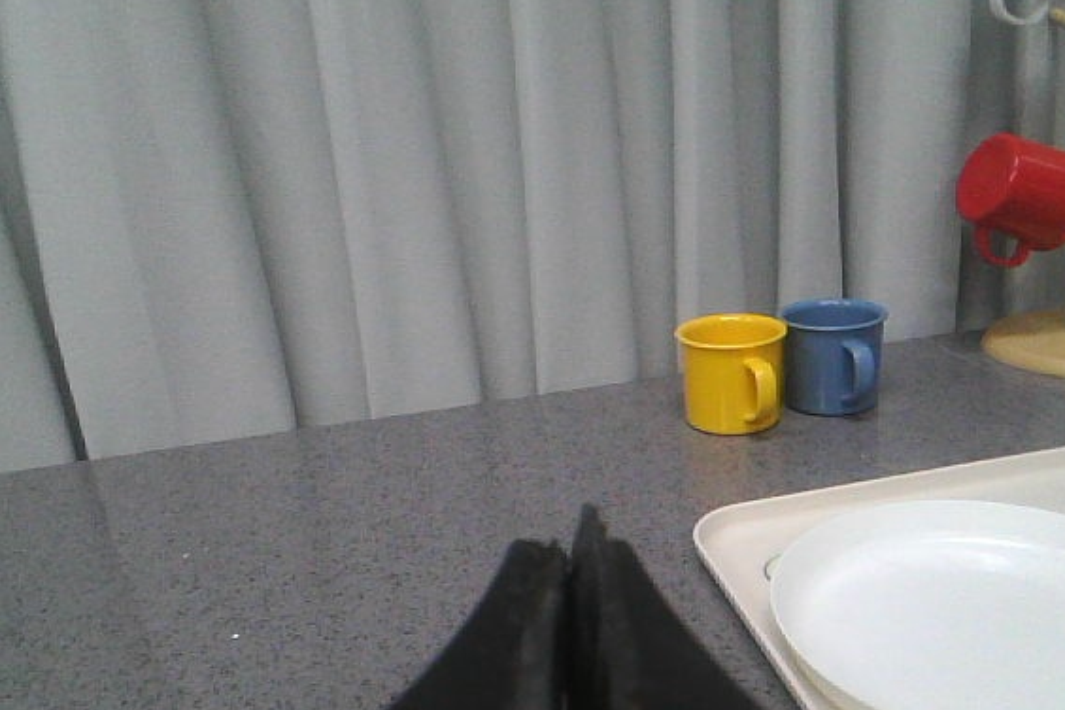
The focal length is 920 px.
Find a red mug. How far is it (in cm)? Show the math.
Location: (1028, 191)
Edge pixels: (1006, 265), (1039, 143)
Apparent size = √((1039 - 1006)² + (265 - 143)²) = 126 px
Real size ≈ 9.8 cm
Distance from the camera = focal length × real size / apparent size = 920 × 9.8 / 126 = 71.6 cm
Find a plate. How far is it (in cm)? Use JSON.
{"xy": [997, 637], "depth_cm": 41.2}
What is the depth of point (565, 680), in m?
0.100
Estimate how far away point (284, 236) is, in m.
0.699
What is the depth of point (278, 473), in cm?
65.9
